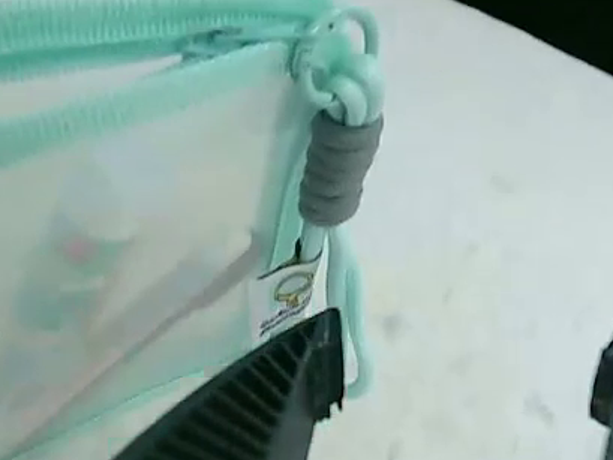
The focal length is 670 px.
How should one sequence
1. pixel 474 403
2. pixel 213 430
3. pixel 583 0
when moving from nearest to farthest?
1. pixel 213 430
2. pixel 474 403
3. pixel 583 0

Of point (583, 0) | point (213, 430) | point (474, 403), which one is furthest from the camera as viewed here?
point (583, 0)

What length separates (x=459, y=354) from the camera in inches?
12.68

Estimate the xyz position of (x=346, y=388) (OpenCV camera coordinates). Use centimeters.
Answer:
(1.8, 7.2, 30.7)

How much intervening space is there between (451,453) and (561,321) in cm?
9.4

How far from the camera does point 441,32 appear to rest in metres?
0.43

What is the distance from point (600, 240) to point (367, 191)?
0.14m

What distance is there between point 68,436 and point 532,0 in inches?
21.14

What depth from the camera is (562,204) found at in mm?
376

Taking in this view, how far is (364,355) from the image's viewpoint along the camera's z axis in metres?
0.30

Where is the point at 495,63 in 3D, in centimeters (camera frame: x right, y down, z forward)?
(12.2, -10.8, 42.6)

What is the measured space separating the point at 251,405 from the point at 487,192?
11.59 inches

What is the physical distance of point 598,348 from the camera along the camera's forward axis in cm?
33.2

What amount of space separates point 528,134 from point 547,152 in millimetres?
16

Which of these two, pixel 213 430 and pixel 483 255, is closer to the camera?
pixel 213 430

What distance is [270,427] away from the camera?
101 millimetres

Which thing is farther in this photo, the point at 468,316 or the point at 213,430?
the point at 468,316

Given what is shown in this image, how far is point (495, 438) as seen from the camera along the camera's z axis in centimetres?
30.3

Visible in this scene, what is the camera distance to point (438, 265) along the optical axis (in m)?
0.35

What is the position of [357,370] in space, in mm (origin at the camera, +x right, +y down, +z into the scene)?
(23, 63, 303)

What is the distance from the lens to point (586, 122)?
0.41 metres
